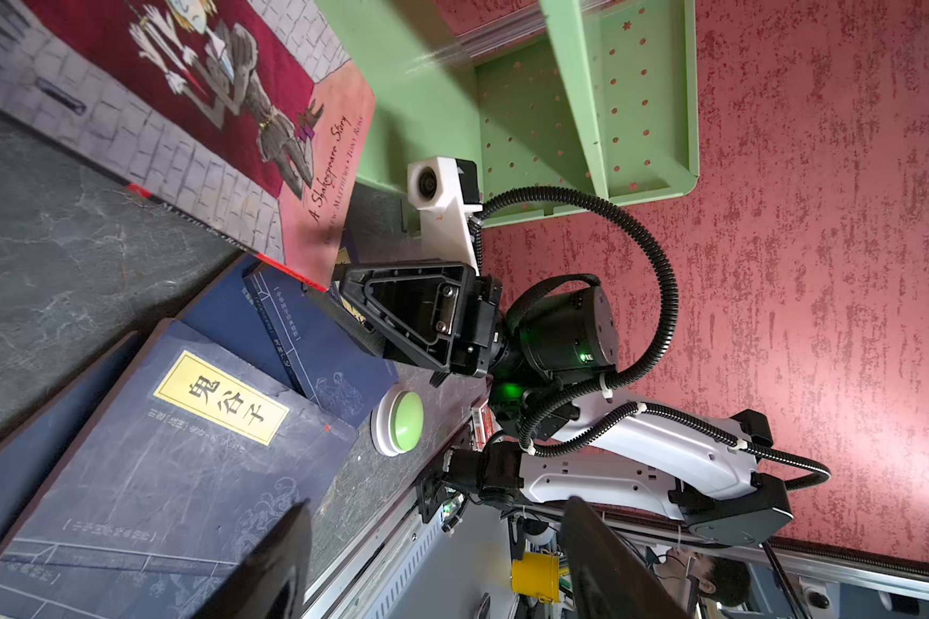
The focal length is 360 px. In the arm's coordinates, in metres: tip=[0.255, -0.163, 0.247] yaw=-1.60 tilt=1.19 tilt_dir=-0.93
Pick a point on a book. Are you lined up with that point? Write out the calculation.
Book: at (214, 100)
Going straight down, the gripper lands at: (86, 443)
Offset right in the image ~ -0.015 m (measured in the arm's xy plane; from this camera angle, the point appears right of the landing spot)
Offset up in the image ~ 0.140 m
Image right, in the arm's axes = (cos(yaw), sin(yaw)) = (cos(-1.60), sin(-1.60)) = (-0.029, -1.000)
Image up, in the arm's axes = (-sin(yaw), cos(yaw)) = (1.000, -0.029)
Move = offset right * image right + offset up * image up = -0.015 * (-0.029, -1.000) + 0.140 * (1.000, -0.029) = (0.140, 0.011) m
New position = tip + move = (0.255, -0.163) + (0.140, 0.011) = (0.395, -0.152) m
Distance to move = sqrt(0.140**2 + 0.011**2) = 0.140 m
Lined up (within 0.02 m)? 0.140 >= 0.02, so no
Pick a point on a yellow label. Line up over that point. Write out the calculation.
Yellow label: at (199, 389)
Going straight down, the gripper lands at: (86, 443)
Offset right in the image ~ 0.052 m
Offset up in the image ~ 0.026 m
Image right, in the arm's axes = (cos(yaw), sin(yaw)) = (cos(-1.60), sin(-1.60)) = (-0.029, -1.000)
Image up, in the arm's axes = (-sin(yaw), cos(yaw)) = (1.000, -0.029)
Move = offset right * image right + offset up * image up = 0.052 * (-0.029, -1.000) + 0.026 * (1.000, -0.029) = (0.024, -0.053) m
New position = tip + move = (0.255, -0.163) + (0.024, -0.053) = (0.279, -0.216) m
Distance to move = sqrt(0.024**2 + (-0.053)**2) = 0.058 m
Lined up to begin with (within 0.02 m)? 0.058 >= 0.02, so no
